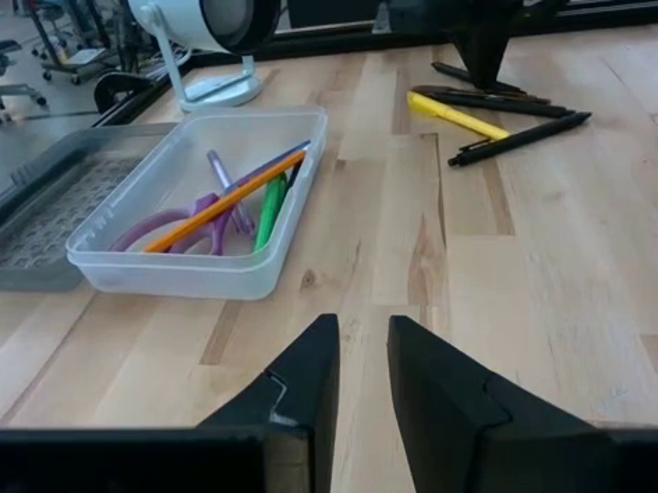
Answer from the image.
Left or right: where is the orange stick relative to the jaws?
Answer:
left
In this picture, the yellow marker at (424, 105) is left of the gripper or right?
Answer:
right
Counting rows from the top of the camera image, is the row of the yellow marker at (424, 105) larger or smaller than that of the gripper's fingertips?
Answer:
smaller
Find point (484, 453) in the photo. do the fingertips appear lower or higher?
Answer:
higher
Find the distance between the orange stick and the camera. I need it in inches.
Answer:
11.8 inches
